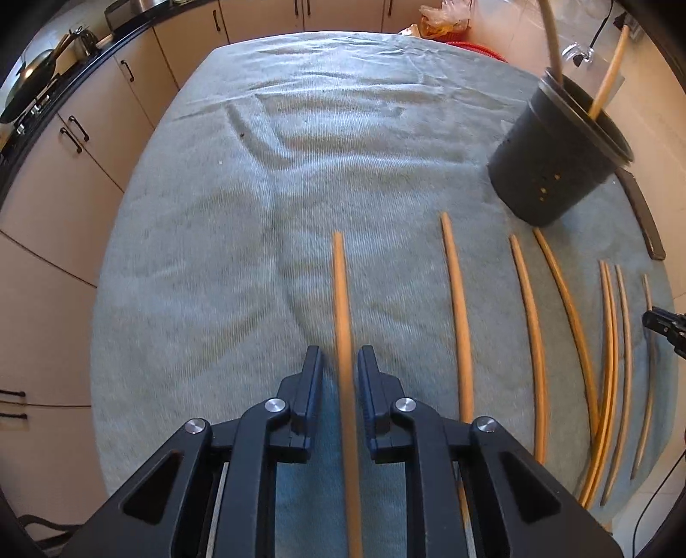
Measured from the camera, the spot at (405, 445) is 63 millimeters away.
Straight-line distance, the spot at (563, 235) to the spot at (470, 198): 98 millimeters.
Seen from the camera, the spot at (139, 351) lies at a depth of 122 millimeters.
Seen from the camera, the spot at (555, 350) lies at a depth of 131 millimeters.
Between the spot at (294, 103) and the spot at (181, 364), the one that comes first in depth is the spot at (181, 364).
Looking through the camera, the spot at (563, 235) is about 161 millimeters away.
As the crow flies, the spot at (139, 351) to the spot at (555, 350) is 269 millimeters.
